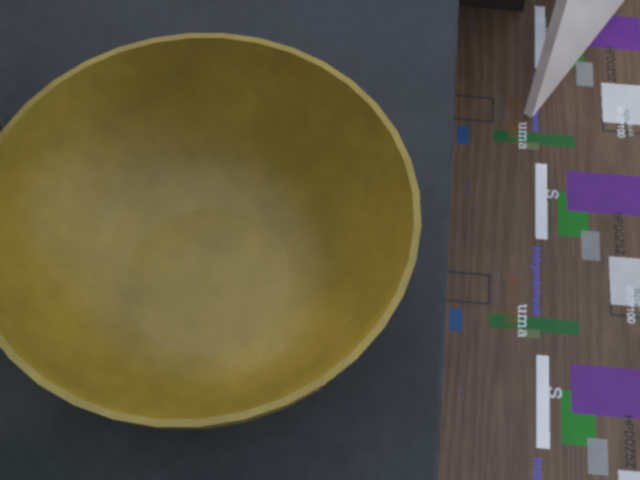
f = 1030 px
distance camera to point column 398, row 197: 44cm
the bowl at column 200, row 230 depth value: 49cm
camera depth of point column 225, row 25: 56cm
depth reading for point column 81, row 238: 48cm
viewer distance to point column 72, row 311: 46cm
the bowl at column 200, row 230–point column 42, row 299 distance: 8cm
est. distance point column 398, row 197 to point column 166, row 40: 13cm
